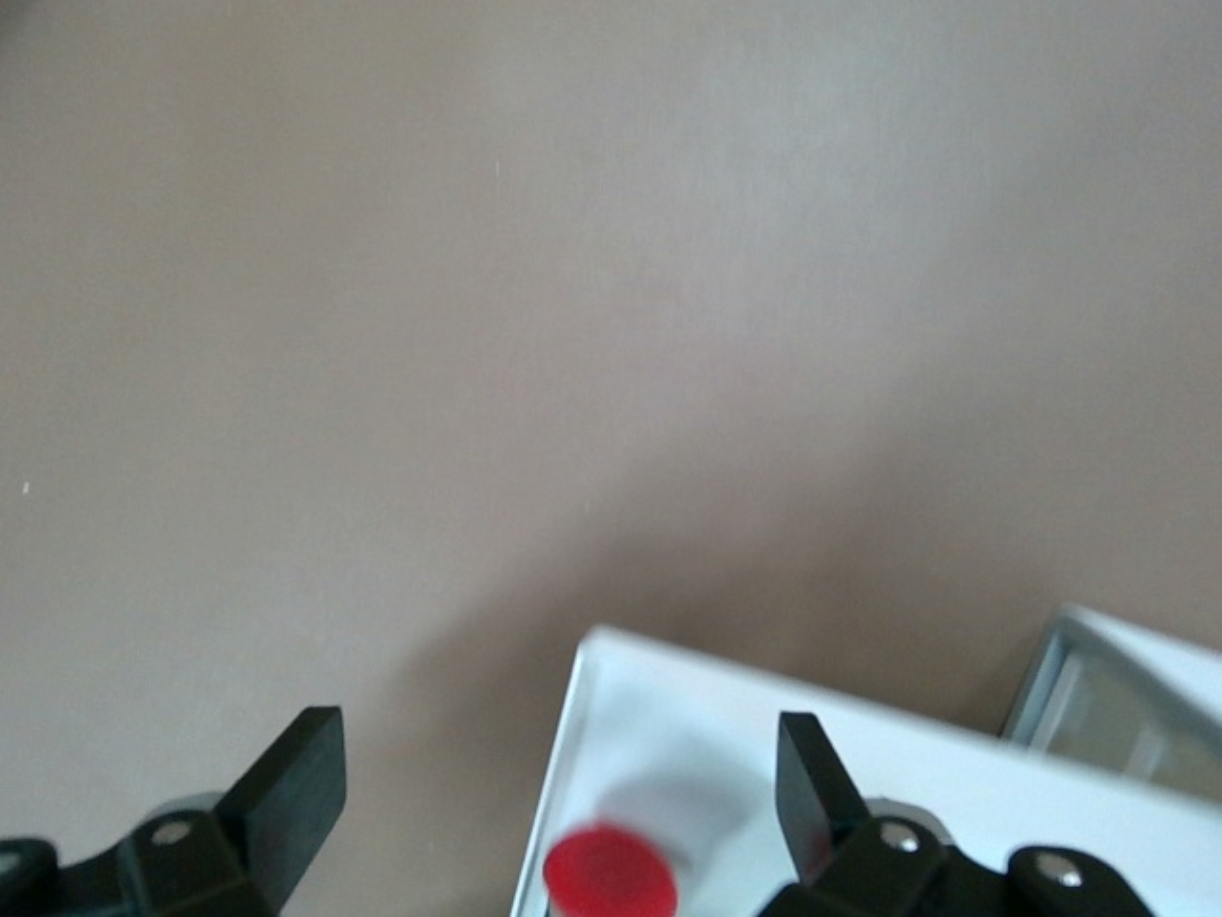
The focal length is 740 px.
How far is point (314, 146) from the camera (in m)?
0.359
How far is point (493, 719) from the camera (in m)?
0.389
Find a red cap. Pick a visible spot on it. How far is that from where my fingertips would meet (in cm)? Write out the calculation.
Where the fingertips would meet: at (567, 730), depth ≈ 16.4 cm
Red cap: at (611, 874), depth ≈ 20.2 cm
Forward = object depth - fingertip depth = 20.2 - 16.4 = 3.8 cm
Right of the fingertips ≈ 1.0 cm
Down from the fingertips ≈ 5.4 cm
Distance = √(forward² + right² + down²) = √(3.8² + 1.0² + 5.4²) = 6.7 cm
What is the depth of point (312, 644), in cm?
39.9
